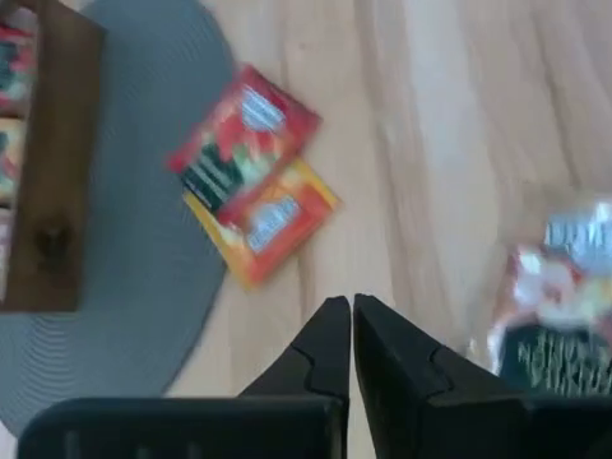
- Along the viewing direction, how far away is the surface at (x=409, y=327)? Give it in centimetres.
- Close to 8.3 cm.
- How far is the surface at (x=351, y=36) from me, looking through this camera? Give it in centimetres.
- The camera is 20.6 cm from the surface at (x=351, y=36).
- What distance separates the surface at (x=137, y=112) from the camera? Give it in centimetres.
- Its depth is about 30.1 cm.
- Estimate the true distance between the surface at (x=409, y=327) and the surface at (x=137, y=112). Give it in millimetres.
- 282 mm
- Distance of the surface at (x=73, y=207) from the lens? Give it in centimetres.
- 31.4 cm.
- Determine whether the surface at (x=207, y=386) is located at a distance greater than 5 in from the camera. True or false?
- True
